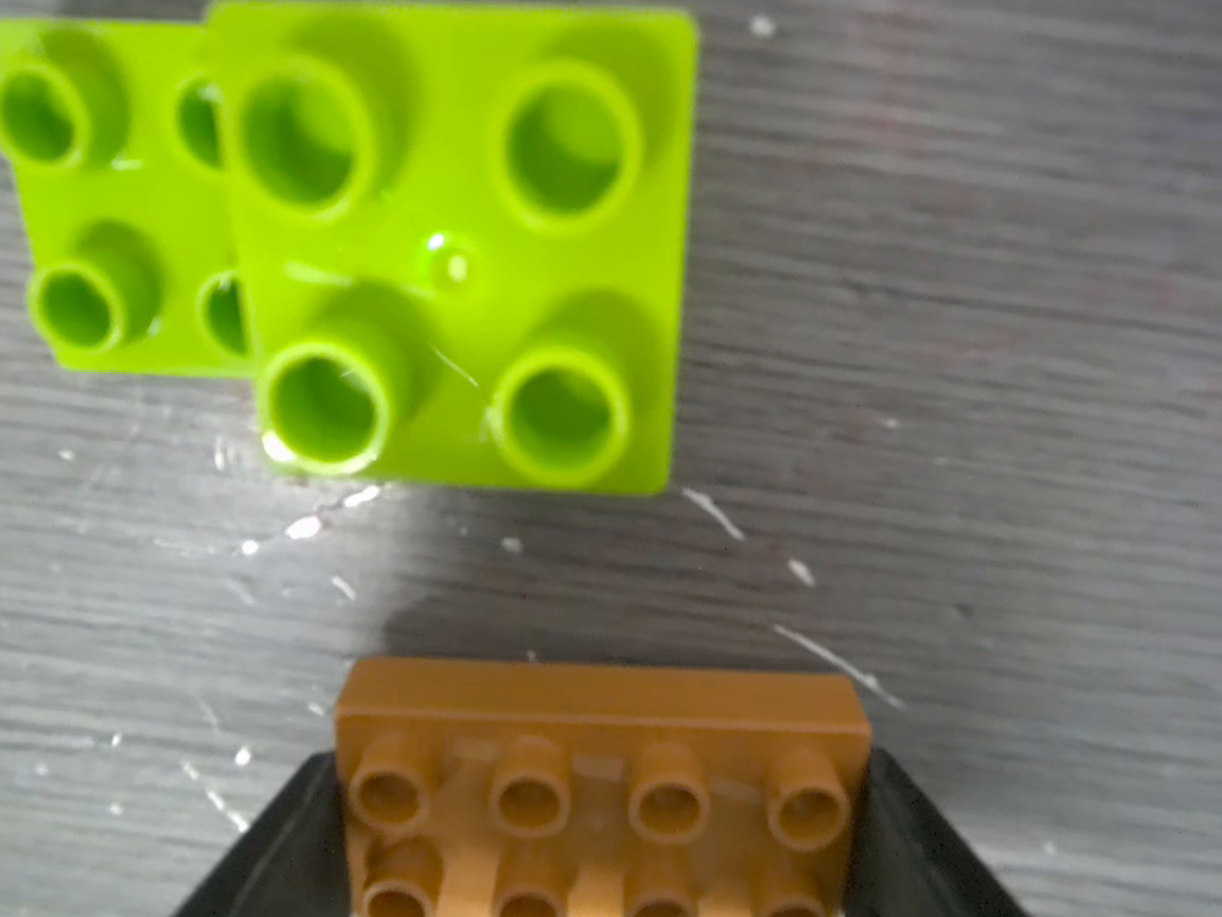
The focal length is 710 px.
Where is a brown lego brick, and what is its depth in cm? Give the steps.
Location: (559, 800)
Opposite edges: (346, 796), (854, 817)
Apparent span = sqrt((854 - 346)**2 + (817 - 796)**2) = 508 px
Real span ~ 5.6 cm
Distance from the camera = focal length * real span / apparent span = 710 * 5.6 / 508 = 7.8 cm
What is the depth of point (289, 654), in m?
0.094
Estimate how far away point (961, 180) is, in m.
0.070
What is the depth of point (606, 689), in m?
0.084
